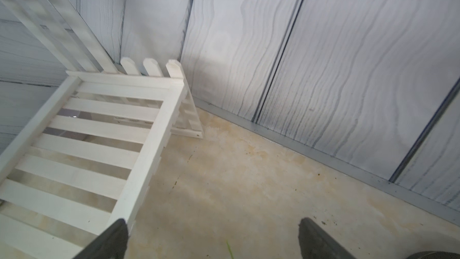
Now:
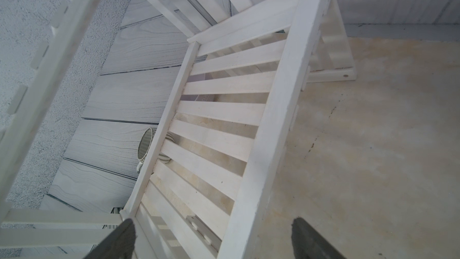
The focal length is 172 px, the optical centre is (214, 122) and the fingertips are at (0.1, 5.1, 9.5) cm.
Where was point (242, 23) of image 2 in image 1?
[128, 82]
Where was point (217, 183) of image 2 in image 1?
[83, 222]
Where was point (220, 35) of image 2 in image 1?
[107, 82]
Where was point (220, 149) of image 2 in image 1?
[90, 188]
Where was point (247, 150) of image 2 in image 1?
[119, 189]
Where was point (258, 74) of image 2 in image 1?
[138, 128]
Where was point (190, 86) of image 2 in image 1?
[60, 120]
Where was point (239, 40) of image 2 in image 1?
[125, 96]
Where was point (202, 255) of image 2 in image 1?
out of view
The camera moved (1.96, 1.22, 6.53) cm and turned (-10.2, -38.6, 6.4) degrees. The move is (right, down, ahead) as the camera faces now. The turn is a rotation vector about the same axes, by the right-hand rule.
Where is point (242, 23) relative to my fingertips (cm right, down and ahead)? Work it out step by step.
In image 1: (128, 82)
Lens distortion: small, but non-square pixels can throw off triangulation
Estimated depth ≈ 18.6 cm
Right of the camera ≈ 3.0 cm
Down from the camera ≈ -10.0 cm
Offset = (right, down, depth) - fingertips = (3.0, -10.0, 18.6) - (0.1, 5.1, 9.5) = (2.9, -15.1, 9.1) cm
Would the fingertips close on that exact spot? no
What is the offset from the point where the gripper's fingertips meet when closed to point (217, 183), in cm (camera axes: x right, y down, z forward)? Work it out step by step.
In image 1: (83, 222)
Lens distortion: small, but non-square pixels can throw off triangulation
Estimated depth ≈ 16.1 cm
Right of the camera ≈ 0.3 cm
Down from the camera ≈ 5.3 cm
Offset = (right, down, depth) - fingertips = (0.3, 5.3, 16.1) - (0.1, 5.1, 9.5) = (0.2, 0.2, 6.6) cm
Would the fingertips close on that exact spot? no
